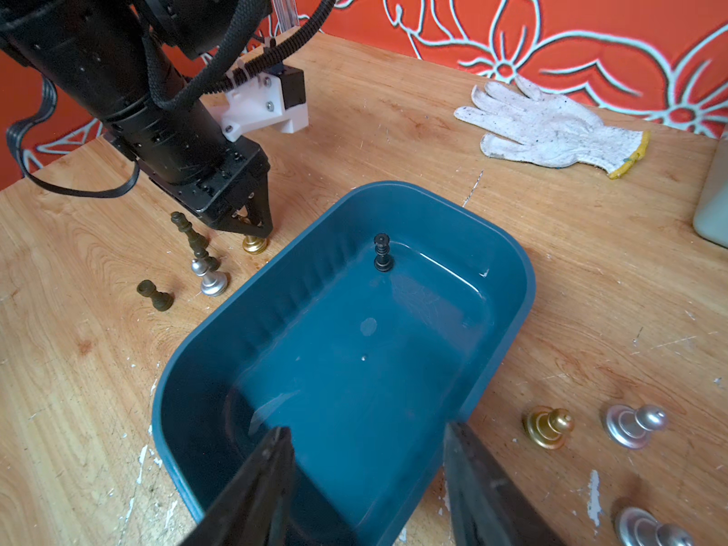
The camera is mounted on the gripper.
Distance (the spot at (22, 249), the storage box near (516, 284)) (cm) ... 54.7
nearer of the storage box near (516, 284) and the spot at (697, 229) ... storage box near (516, 284)
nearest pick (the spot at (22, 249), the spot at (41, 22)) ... spot at (41, 22)
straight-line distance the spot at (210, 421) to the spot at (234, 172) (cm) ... 17.1
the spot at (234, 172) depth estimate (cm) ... 23.2
